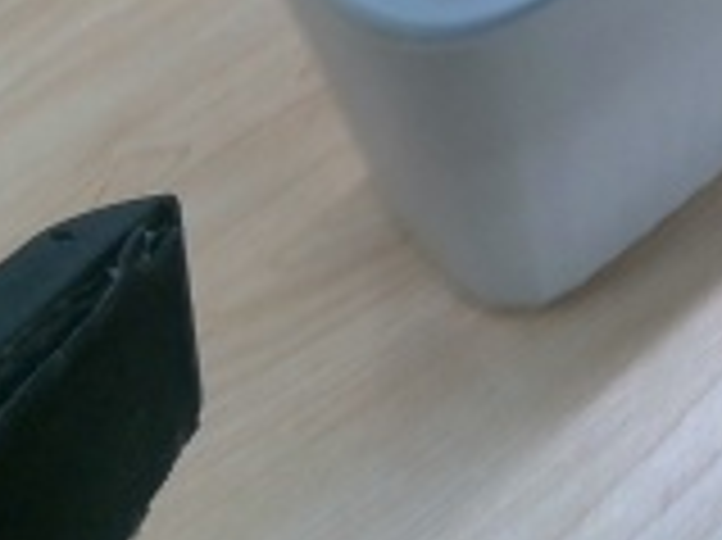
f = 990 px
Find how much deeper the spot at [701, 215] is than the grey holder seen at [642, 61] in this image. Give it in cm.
6.9

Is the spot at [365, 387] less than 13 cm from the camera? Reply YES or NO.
NO

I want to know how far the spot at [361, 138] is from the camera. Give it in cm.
21.8

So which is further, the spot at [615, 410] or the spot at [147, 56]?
spot at [147, 56]

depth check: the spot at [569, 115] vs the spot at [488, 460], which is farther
spot at [488, 460]

